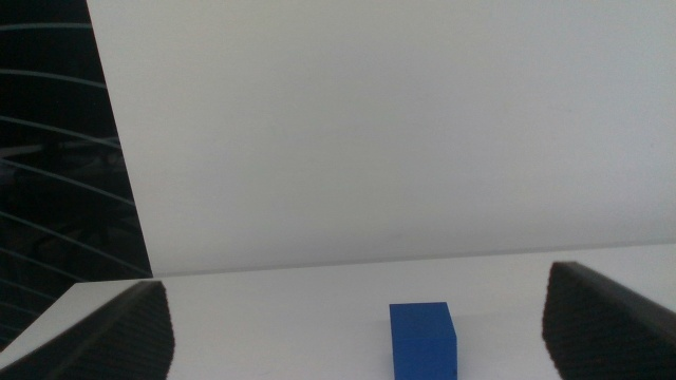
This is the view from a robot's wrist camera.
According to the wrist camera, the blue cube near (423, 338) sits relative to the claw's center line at 162 millimetres down.
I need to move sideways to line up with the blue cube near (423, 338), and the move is 61 millimetres right.
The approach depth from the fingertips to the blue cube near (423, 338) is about 198 millimetres.
